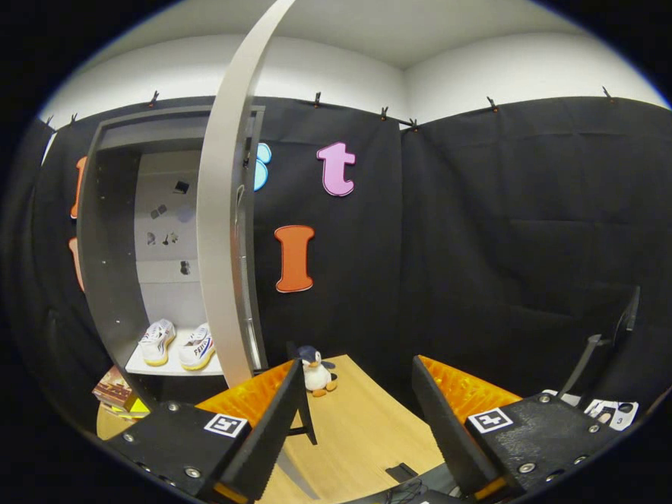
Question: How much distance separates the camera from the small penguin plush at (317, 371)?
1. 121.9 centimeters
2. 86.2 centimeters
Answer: 2

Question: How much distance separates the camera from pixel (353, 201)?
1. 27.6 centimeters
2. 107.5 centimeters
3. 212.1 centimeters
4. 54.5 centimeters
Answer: 2

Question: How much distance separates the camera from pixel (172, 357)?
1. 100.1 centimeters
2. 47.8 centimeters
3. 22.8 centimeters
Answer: 2

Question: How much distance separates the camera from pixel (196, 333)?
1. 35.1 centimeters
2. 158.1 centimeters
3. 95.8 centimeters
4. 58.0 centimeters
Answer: 4

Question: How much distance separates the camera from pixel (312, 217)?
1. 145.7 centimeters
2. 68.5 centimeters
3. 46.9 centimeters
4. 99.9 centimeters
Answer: 4

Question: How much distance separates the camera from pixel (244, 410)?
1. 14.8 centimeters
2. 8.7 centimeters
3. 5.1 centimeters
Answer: 2

